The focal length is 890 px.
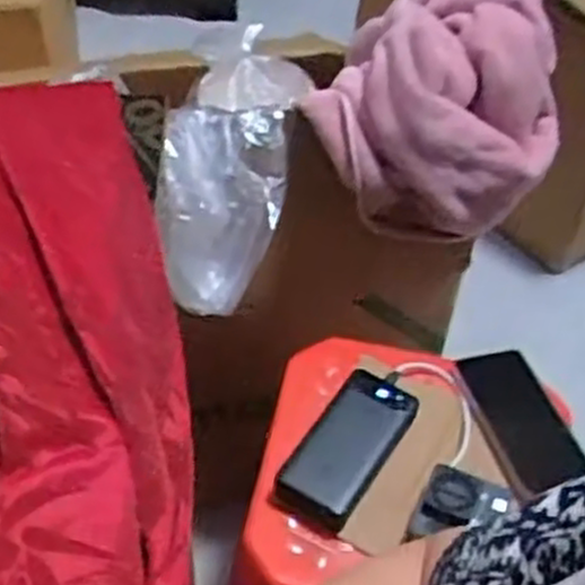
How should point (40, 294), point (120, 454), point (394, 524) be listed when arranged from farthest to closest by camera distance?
point (394, 524)
point (40, 294)
point (120, 454)

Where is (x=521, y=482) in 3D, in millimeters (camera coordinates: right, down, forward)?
(211, 176, 824)

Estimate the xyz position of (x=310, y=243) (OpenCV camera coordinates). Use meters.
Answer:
(0.019, -0.055, 1.000)

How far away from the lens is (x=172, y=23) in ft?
7.311

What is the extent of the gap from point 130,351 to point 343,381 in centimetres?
46.7

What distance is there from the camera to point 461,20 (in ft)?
2.932

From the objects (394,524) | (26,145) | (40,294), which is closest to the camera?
(40,294)

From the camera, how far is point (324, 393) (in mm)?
910

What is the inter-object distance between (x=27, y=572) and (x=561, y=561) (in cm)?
23.3

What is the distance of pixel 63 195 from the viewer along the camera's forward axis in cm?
53.9

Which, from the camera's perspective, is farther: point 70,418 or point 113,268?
point 113,268

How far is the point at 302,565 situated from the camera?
30.78 inches

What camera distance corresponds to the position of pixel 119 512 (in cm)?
42.5

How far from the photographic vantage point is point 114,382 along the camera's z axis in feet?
1.536

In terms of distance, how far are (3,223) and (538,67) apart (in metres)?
0.584

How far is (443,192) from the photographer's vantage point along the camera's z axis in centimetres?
86.2

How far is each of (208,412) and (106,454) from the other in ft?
2.326

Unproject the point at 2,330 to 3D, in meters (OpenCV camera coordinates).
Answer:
(-0.152, 0.020, 0.461)

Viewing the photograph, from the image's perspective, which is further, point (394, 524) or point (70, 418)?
point (394, 524)

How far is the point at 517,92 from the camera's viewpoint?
0.881 meters

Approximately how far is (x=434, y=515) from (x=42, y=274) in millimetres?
425

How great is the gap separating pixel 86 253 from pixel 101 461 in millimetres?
136

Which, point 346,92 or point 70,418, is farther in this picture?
point 346,92
